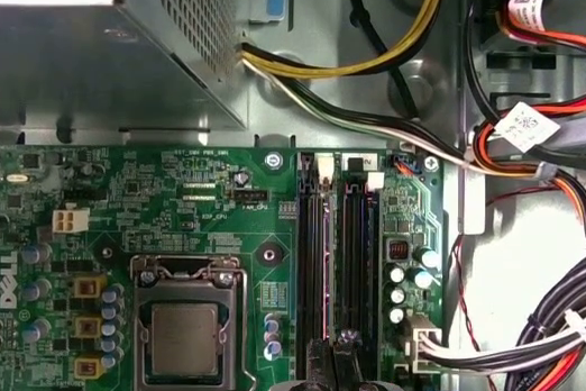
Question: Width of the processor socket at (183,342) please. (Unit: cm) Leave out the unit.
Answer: 3.0

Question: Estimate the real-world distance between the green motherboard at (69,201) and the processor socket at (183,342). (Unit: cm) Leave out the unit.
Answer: 8.4

